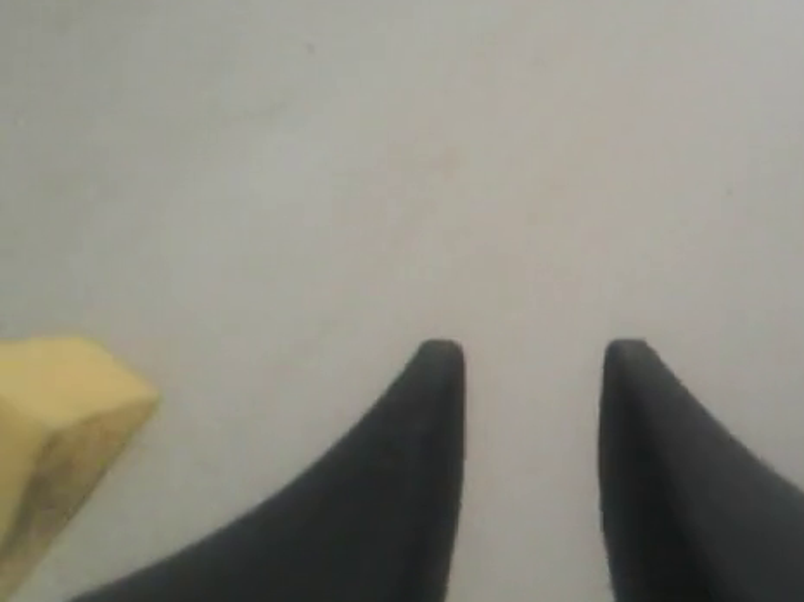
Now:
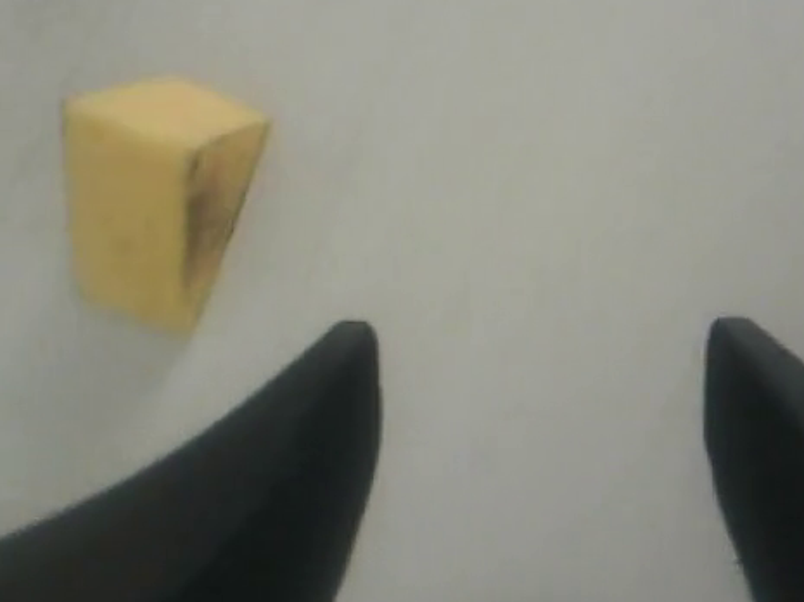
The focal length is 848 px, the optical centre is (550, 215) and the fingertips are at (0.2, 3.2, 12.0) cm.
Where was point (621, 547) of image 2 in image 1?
out of view
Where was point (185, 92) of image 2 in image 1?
[81, 355]
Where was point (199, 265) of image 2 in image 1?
[18, 547]
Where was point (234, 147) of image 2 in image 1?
[101, 428]
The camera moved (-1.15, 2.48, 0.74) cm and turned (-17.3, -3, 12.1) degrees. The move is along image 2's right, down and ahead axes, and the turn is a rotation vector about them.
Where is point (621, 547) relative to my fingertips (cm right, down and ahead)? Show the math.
In image 1: out of view, so can't triangulate
Depth by eye ≈ 24.6 cm
Right of the camera = (x − centre x) × depth / focal length = (621 − 550) × 24.6 / 848 = 2.1 cm
Down from the camera = (y − centre y) × depth / focal length = (547 − 215) × 24.6 / 848 = 9.6 cm
From the fingertips = (right, down, depth) − fingertips = (2.1, 9.6, 24.6) − (0.2, 3.2, 12.0) = (1.9, 6.4, 12.6) cm
Would closing now pinch that exact spot? no
